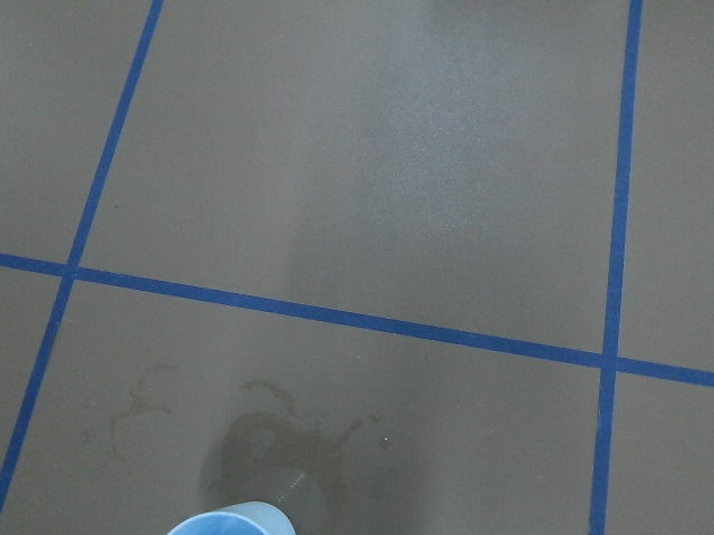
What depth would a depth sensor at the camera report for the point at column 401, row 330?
The point at column 401, row 330 sits about 366 millimeters away.
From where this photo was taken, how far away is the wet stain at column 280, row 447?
Approximately 353 millimeters.
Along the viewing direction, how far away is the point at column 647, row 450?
Maybe 338 millimeters.
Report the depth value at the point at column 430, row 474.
Looks like 343 millimeters.
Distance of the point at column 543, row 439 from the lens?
It's roughly 344 millimeters from the lens.
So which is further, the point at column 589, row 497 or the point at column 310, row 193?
The point at column 310, row 193, by depth.
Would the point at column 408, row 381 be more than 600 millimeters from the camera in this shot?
Nope.
